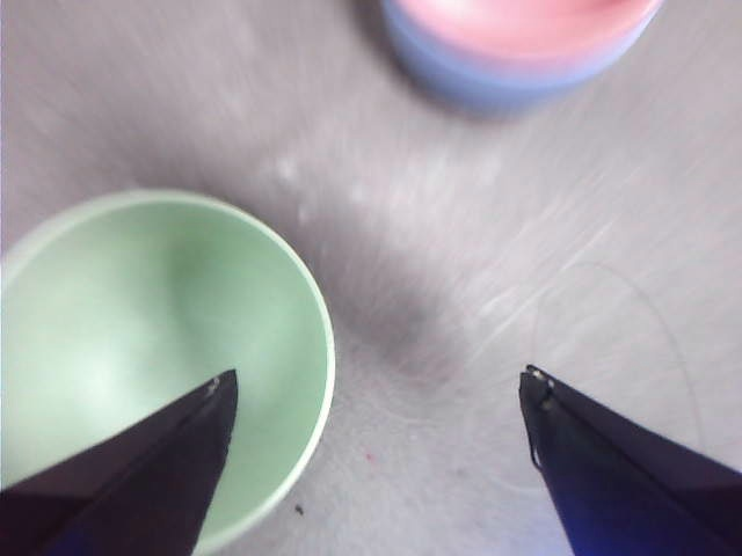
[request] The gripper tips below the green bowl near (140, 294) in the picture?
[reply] Yes.
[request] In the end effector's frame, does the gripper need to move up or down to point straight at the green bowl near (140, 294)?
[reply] Go down.
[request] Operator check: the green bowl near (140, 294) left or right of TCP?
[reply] Left for the green bowl.
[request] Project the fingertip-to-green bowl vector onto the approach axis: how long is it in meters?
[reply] 0.137 metres or so.
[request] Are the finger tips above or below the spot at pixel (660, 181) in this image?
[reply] In the image, the finger tips are below the spot at pixel (660, 181).
